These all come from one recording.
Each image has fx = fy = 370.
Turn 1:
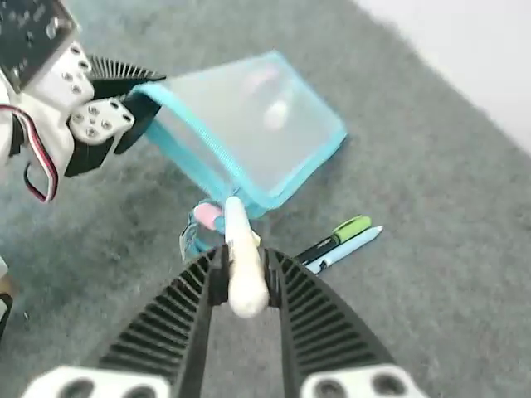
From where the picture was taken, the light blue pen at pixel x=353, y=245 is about 0.357m away.
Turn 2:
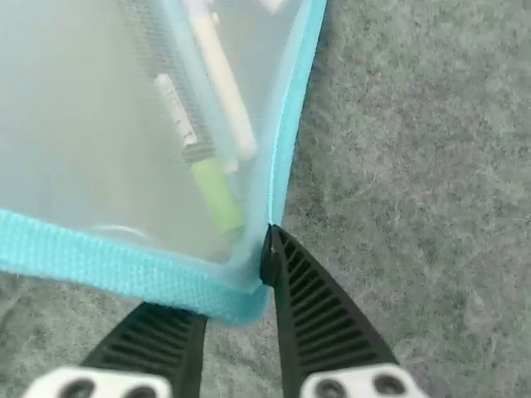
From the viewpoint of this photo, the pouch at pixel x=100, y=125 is 0.177m away.
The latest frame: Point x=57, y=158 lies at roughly 0.173m from the camera.
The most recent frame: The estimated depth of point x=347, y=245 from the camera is 0.197m.
